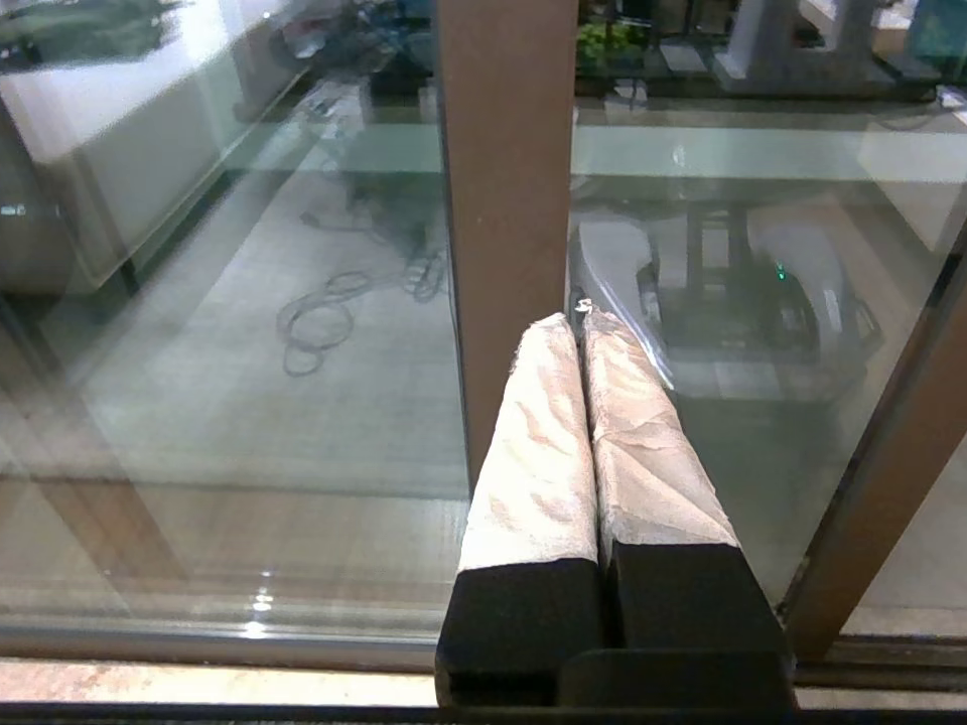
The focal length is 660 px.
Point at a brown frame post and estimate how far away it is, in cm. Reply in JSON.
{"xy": [505, 41], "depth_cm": 35.3}
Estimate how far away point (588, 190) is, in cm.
46.3
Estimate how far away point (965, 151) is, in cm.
43.8
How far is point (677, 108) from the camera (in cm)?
42.6
